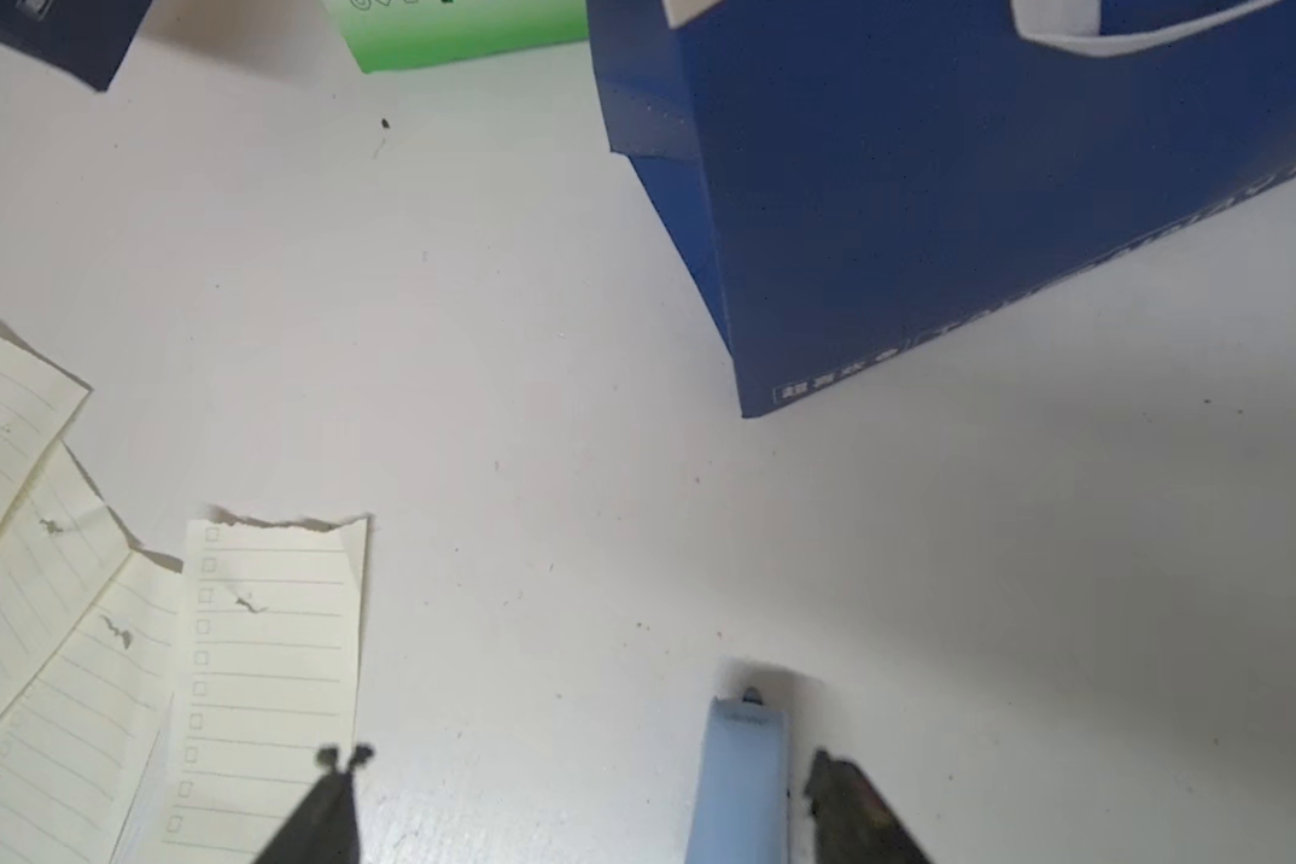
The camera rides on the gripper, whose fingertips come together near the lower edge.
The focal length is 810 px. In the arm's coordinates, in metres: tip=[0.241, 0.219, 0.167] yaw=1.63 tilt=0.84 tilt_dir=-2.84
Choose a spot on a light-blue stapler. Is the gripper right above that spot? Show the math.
Light-blue stapler: pixel (735, 840)
Where the gripper would land: (705, 738)
Offset right in the picture ≈ 0.007 m
Offset up in the picture ≈ -0.021 m
Picture right, in the arm's axes = (cos(yaw), sin(yaw)) = (cos(1.63), sin(1.63)) = (-0.059, 0.998)
Picture up, in the arm's axes = (-sin(yaw), cos(yaw)) = (-0.998, -0.059)
Move = offset right × picture right + offset up × picture up = 0.007 × (-0.059, 0.998) + (-0.021) × (-0.998, -0.059) = (0.021, 0.008) m
New position = tip + move = (0.241, 0.219) + (0.021, 0.008) = (0.262, 0.227) m
Length of the move = √(0.021² + 0.008²) = 0.022 m
Lined up (within 0.02 m)? 0.022 ≥ 0.02, so no
